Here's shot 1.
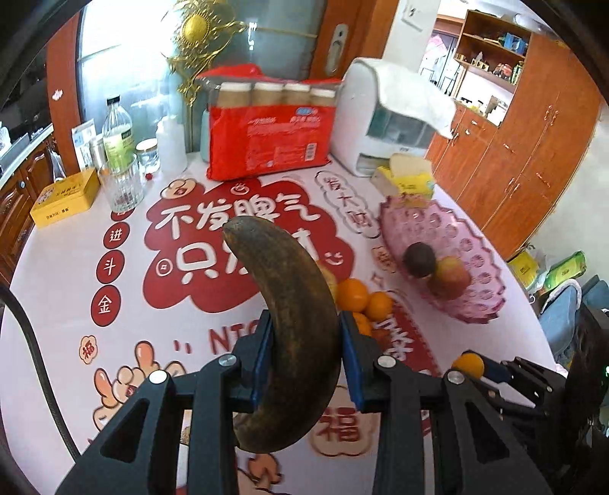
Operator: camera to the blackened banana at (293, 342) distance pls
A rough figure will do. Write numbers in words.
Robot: ninety-seven millimetres
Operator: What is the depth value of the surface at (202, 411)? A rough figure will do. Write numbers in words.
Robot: fifty-two millimetres
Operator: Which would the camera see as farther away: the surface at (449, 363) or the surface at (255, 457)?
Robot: the surface at (449, 363)
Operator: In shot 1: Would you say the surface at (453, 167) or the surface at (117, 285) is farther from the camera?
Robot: the surface at (453, 167)
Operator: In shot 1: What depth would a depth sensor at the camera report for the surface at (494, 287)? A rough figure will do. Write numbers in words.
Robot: three hundred ten millimetres
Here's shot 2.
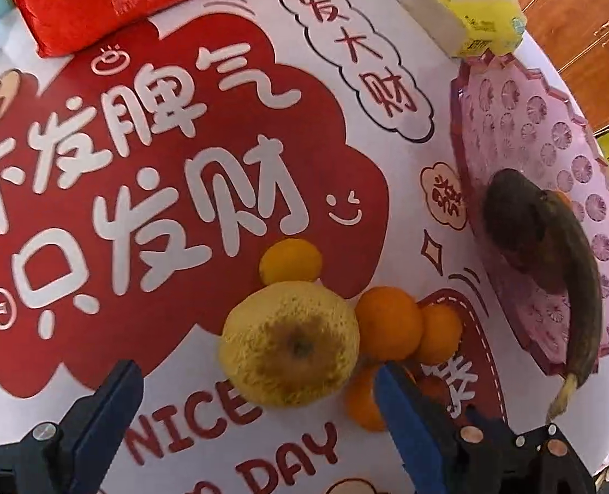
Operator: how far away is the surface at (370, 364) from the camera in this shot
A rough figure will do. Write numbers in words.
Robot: one hundred ninety-seven millimetres
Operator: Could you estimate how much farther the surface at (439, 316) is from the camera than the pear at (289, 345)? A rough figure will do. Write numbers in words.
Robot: fifty millimetres
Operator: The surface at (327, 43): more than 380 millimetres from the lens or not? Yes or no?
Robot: no
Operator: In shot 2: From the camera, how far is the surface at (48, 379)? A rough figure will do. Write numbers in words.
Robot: one hundred fifty-nine millimetres
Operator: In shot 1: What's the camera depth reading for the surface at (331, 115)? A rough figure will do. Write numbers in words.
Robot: four hundred forty-six millimetres
